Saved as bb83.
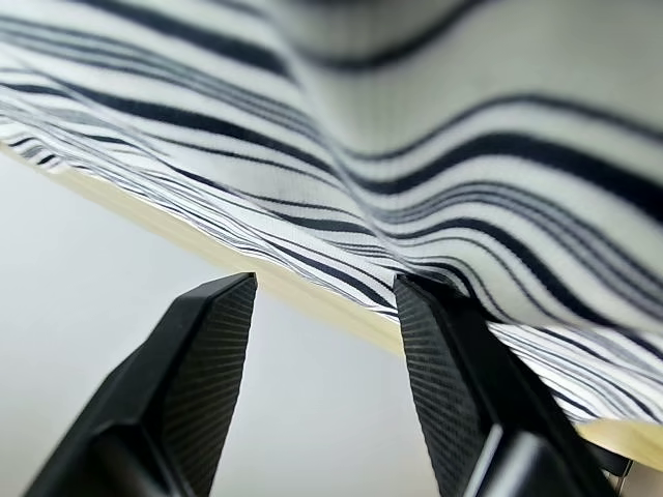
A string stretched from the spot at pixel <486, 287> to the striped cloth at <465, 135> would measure 3.5 cm.
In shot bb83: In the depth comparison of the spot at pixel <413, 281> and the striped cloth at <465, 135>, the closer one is the striped cloth at <465, 135>.
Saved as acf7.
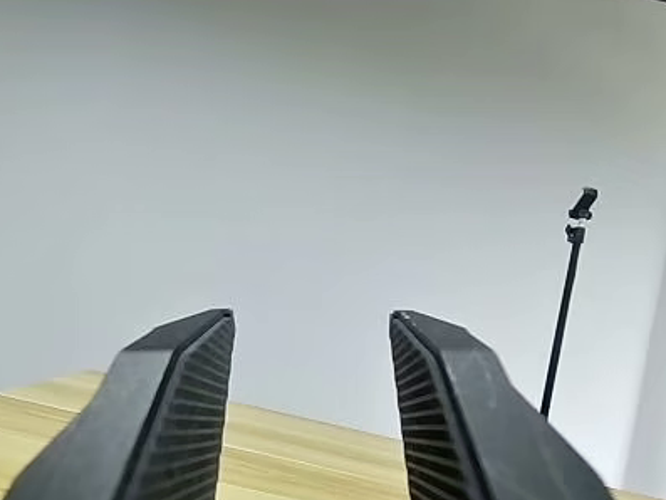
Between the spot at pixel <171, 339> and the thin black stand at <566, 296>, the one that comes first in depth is the spot at pixel <171, 339>.
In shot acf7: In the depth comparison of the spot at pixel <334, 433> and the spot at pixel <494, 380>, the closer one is the spot at pixel <494, 380>.
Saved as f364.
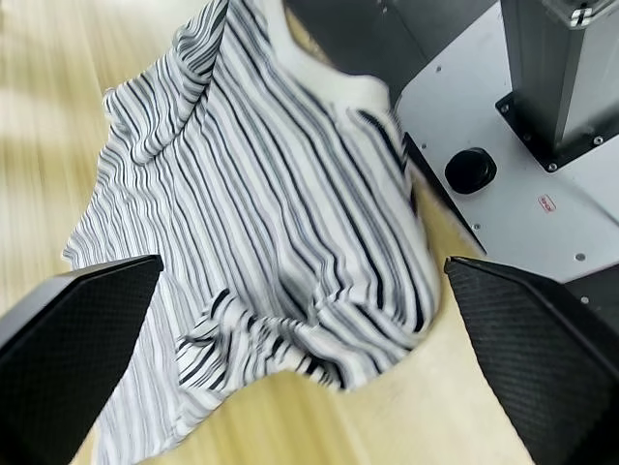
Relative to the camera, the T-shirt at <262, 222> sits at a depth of 19.0 cm.
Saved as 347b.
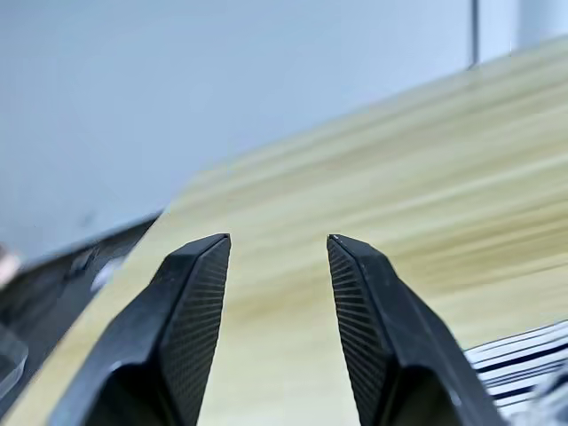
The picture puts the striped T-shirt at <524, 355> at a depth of 16.7 cm.
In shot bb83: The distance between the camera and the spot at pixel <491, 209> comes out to 6.0 cm.
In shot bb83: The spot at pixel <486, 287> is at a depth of 7.2 cm.
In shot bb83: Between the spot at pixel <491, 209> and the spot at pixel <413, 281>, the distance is 3.4 cm.
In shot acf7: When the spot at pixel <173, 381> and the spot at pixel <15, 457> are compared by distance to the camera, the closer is the spot at pixel <173, 381>.
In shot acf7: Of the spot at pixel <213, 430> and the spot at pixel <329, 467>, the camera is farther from the spot at pixel <329, 467>.
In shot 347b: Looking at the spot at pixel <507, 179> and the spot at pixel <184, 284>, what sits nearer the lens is the spot at pixel <184, 284>.
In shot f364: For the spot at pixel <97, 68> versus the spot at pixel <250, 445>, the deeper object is the spot at pixel <97, 68>.
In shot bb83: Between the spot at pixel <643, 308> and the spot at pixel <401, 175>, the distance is 5.4 cm.
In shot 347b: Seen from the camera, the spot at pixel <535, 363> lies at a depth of 16.2 cm.
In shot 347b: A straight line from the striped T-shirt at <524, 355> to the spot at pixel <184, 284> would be 21.3 cm long.
